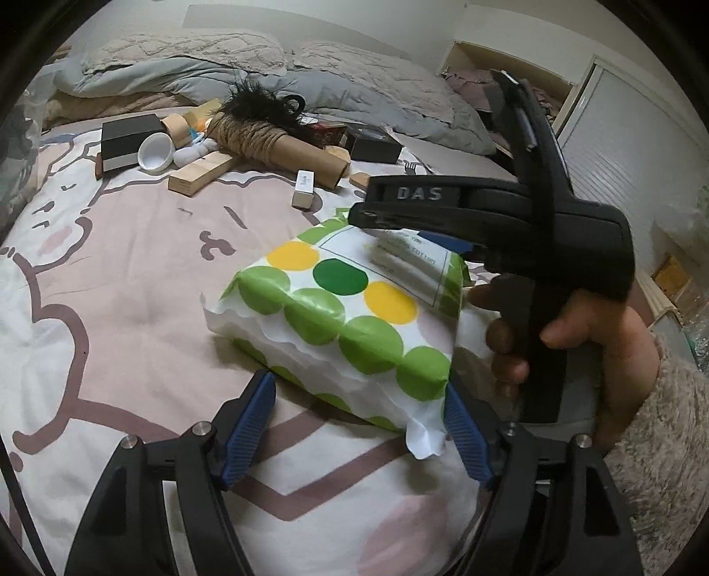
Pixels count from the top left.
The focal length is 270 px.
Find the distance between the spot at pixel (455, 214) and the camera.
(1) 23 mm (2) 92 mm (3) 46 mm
2
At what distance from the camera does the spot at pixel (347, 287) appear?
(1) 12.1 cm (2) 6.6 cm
1
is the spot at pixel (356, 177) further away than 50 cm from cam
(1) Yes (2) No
2
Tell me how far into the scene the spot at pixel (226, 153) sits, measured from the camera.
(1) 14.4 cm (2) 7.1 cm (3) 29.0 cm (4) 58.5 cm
3
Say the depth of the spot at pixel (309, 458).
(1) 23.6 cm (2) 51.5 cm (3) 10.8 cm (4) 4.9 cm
3
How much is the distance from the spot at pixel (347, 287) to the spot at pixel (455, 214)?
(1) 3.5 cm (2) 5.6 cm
2
